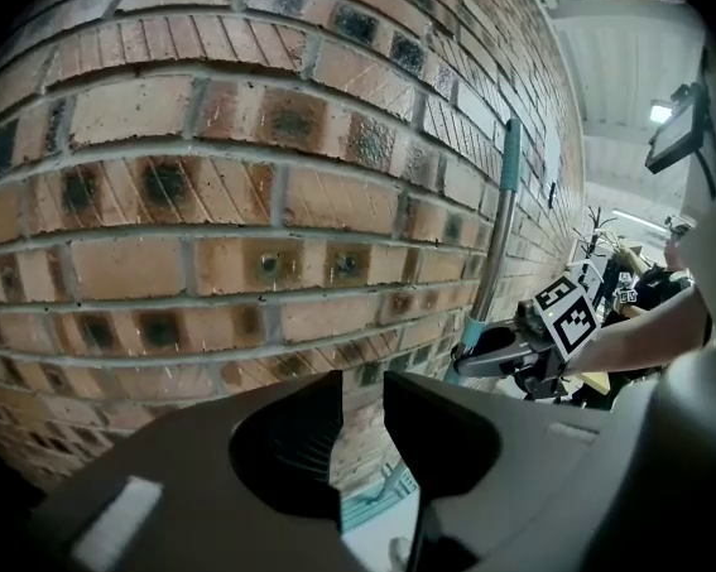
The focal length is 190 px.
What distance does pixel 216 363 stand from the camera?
158 millimetres

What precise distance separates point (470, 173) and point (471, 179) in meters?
0.01

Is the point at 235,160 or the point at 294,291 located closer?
the point at 235,160

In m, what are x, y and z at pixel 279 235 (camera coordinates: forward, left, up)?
(0.148, 0.065, 0.042)

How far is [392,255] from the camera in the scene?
0.21 metres

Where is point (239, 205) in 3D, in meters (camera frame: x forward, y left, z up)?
(0.123, 0.089, 0.061)

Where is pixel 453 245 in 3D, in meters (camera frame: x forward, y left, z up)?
(0.269, -0.147, 0.062)

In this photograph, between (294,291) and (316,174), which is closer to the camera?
(316,174)

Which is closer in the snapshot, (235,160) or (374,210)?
(235,160)

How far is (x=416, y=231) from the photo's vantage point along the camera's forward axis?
0.719 feet

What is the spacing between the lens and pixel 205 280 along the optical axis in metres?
0.13

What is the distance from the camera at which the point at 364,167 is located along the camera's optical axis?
0.16 meters

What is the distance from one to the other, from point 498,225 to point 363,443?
0.56 meters

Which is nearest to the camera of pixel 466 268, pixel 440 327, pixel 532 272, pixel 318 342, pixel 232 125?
pixel 232 125

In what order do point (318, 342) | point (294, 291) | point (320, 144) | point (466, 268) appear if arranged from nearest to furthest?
point (320, 144) < point (294, 291) < point (318, 342) < point (466, 268)

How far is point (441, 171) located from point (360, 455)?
692 millimetres

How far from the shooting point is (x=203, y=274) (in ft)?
0.42

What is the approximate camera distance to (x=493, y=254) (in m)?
0.20

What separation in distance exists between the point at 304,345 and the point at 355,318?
0.07 m

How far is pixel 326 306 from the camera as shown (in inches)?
7.78

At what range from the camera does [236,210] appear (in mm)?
124

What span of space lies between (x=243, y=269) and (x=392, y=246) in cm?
15.2

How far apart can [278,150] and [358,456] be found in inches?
26.95
